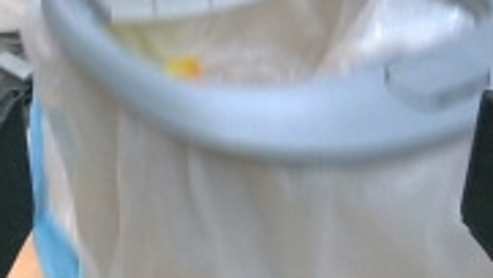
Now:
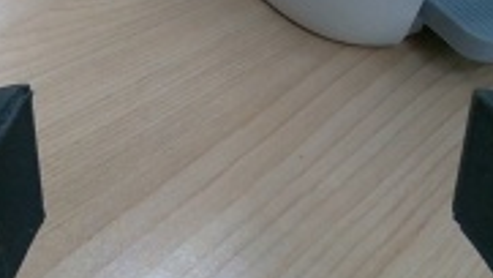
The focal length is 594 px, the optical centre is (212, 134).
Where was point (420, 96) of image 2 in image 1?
out of view
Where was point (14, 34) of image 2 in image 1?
out of view
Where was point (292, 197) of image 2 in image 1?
out of view
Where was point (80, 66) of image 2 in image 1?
out of view
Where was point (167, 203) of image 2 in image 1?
out of view
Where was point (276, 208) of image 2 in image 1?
out of view
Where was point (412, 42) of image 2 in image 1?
out of view
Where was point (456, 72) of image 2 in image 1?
out of view
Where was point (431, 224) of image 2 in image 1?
out of view
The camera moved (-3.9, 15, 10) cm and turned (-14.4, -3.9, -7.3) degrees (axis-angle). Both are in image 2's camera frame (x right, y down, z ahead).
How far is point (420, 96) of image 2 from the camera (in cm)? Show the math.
In image 1: out of view, so can't triangulate
Estimated depth ≈ 24.7 cm
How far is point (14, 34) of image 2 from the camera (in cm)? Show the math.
In image 1: out of view, so can't triangulate
Estimated depth ≈ 25.4 cm
